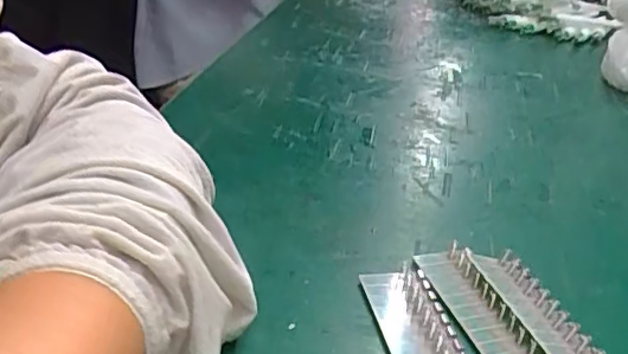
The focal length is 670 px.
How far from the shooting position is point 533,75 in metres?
0.629

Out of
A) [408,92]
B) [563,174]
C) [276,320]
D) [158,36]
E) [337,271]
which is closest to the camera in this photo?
[276,320]

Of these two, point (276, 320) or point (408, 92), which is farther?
point (408, 92)

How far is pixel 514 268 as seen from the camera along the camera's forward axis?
0.333m

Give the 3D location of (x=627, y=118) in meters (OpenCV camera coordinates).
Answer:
(0.266, -0.049, 0.566)

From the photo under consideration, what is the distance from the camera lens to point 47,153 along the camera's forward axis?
0.240m

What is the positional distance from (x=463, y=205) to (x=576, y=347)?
13.0 cm

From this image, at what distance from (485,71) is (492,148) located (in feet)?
0.554

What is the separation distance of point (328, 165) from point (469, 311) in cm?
15.2

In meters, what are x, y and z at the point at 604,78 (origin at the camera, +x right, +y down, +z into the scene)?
(0.276, -0.093, 0.636)

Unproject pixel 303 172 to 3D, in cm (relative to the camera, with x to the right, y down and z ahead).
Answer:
(-0.6, -0.3, 40.8)

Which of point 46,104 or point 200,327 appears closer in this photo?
point 200,327

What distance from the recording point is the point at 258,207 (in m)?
0.366

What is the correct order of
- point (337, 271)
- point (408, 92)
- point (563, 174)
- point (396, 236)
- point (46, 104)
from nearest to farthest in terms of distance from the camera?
point (46, 104) → point (337, 271) → point (396, 236) → point (563, 174) → point (408, 92)

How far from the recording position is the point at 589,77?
64.6 centimetres

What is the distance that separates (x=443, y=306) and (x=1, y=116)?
20.1 cm

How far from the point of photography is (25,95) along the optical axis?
0.254m

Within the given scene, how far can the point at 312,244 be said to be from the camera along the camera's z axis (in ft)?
1.146

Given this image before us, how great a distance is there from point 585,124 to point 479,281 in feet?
0.896

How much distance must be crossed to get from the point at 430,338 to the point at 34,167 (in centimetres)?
17.3

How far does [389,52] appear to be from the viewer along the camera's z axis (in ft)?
2.107

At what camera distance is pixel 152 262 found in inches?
8.08

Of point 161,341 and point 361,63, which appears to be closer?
point 161,341
